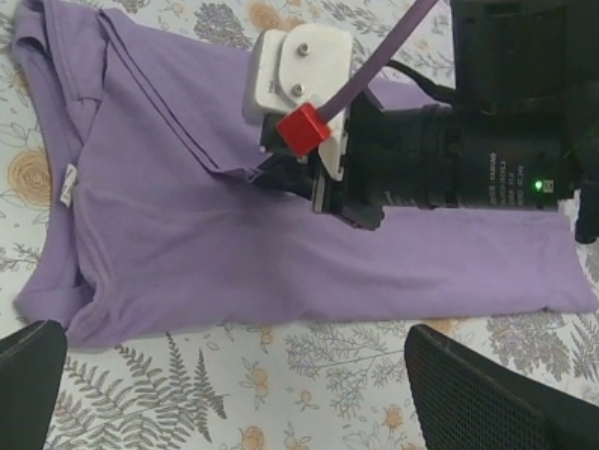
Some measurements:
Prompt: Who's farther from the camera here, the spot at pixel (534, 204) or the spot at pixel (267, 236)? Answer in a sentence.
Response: The spot at pixel (267, 236) is farther.

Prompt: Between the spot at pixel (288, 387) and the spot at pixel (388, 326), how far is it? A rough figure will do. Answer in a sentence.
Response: They're about 126 millimeters apart.

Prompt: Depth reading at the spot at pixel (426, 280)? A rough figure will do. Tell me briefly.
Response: Maybe 553 millimeters.

